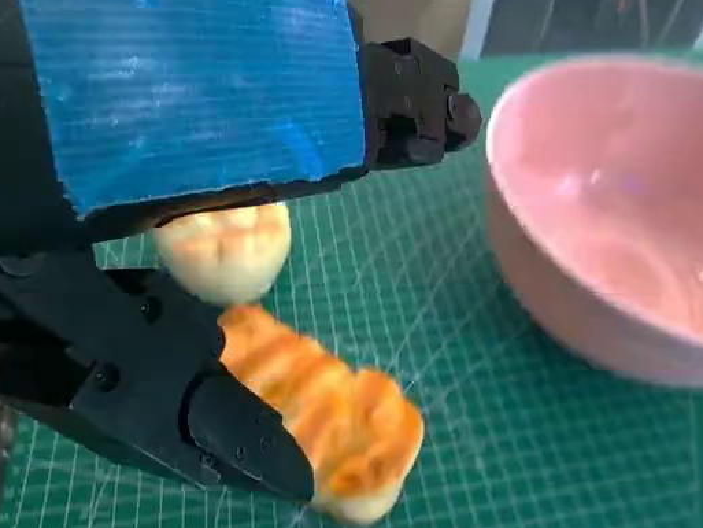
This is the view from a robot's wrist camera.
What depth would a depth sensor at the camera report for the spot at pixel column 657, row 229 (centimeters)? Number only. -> 33.2
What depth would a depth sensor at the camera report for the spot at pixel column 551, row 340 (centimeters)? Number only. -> 29.5
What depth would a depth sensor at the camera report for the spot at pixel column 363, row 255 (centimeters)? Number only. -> 32.7
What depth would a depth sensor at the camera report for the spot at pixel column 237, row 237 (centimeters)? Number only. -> 26.5
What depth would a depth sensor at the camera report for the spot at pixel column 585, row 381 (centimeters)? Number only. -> 28.0
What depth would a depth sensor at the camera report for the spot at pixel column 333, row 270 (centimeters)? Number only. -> 31.9
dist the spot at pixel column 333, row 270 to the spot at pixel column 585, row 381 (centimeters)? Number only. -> 15.1
